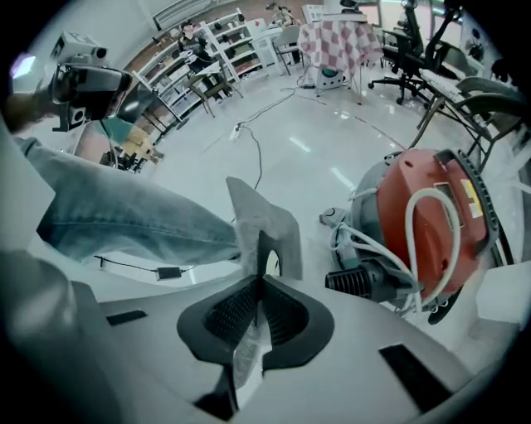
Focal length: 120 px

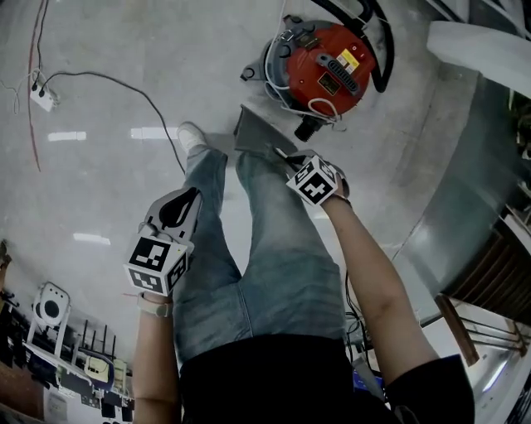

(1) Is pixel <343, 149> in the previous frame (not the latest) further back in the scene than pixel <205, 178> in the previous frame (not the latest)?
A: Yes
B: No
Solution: B
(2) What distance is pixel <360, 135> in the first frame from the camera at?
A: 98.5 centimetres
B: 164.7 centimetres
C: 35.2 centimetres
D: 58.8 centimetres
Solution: D
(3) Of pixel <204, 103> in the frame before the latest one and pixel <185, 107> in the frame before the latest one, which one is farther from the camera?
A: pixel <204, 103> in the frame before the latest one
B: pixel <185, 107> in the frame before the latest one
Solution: B
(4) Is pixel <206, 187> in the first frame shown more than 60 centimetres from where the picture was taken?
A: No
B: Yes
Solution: B
